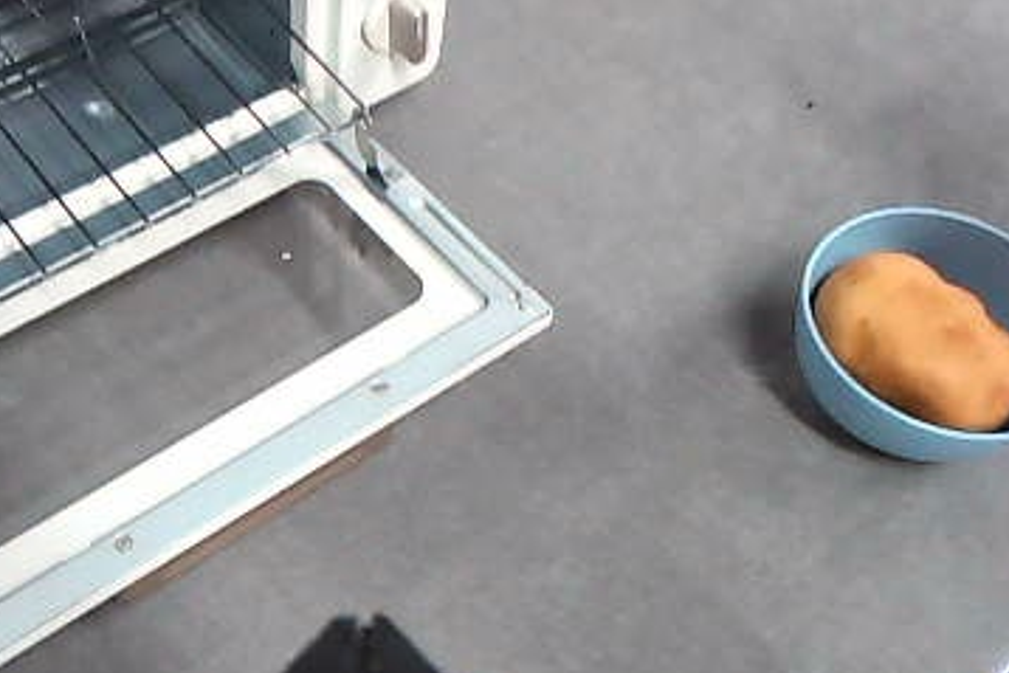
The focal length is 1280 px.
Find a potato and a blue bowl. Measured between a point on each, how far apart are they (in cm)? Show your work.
Potato: at (923, 344), depth ≈ 54.0 cm
Blue bowl: at (979, 257), depth ≈ 57.6 cm
Gap across the image ≈ 5.8 cm
Depth gap = 57.6 - 54.0 = 3.6 cm
Total distance = √(gap across the image² + depth gap²) = √(5.8² + 3.6²) = 6.8 cm
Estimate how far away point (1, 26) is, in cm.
62.0
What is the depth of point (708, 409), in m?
0.578
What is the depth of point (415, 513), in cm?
54.1
